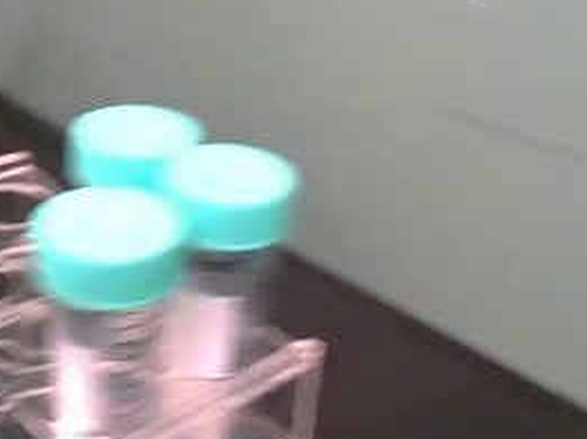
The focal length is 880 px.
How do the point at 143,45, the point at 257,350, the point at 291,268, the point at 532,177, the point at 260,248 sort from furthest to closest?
1. the point at 143,45
2. the point at 532,177
3. the point at 291,268
4. the point at 257,350
5. the point at 260,248

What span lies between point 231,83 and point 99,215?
0.615 metres

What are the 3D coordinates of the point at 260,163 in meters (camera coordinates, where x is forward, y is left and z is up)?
(0.228, 0.009, 0.014)

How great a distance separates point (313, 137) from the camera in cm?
76.1

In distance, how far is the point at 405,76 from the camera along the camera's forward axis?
0.680 meters

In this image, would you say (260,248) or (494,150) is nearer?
(260,248)

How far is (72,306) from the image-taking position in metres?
0.193

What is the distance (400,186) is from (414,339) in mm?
358

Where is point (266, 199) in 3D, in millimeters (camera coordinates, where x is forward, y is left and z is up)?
(214, 7, 4)

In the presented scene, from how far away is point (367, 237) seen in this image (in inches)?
30.06

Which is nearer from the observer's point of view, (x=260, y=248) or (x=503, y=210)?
(x=260, y=248)

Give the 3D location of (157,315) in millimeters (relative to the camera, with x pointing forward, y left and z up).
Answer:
(204, 32, -23)

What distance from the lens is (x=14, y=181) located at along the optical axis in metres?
0.324

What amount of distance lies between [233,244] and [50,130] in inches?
13.29

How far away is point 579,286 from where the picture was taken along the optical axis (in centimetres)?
64.4

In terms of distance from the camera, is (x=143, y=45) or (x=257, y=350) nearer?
(x=257, y=350)

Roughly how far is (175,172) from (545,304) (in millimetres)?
505

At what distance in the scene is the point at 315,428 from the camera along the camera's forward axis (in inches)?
12.65

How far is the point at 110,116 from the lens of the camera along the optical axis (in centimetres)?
24.5

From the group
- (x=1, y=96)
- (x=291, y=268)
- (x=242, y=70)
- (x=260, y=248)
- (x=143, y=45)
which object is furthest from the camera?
(x=143, y=45)

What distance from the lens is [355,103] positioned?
0.720 m

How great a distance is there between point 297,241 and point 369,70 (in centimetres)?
18.9

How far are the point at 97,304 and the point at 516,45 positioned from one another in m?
0.484
